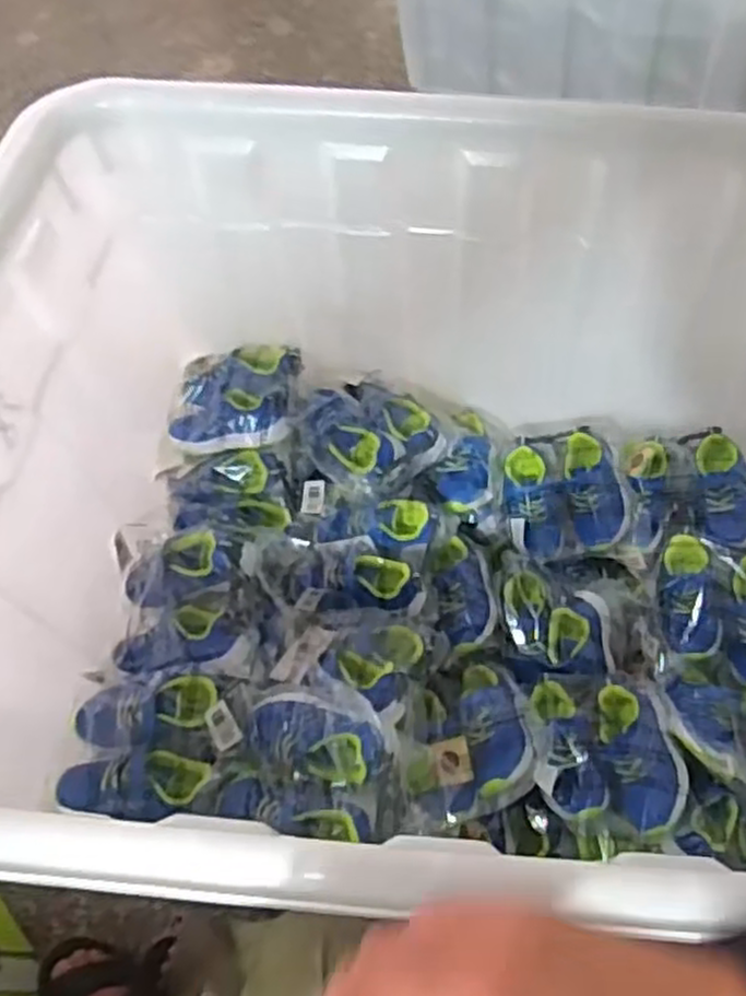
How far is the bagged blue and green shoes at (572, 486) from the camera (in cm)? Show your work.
Edges: (564, 430), (564, 559)
Real size ≈ 17.6 cm
Size in the image = 559 − 430 = 129 px
Focal length ≈ 810 px
Distance from the camera = focal length × real size ÷ size in the image = 810 × 17.6 ÷ 129 = 110.5 cm
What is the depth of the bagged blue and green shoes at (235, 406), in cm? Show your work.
Edges: (176, 400), (295, 399)
Real size ≈ 15.6 cm
Size in the image = √((295 − 176)² + (400 − 399)²) = 119 px
Distance from the camera = focal length × real size ÷ size in the image = 810 × 15.6 ÷ 119 = 106.2 cm
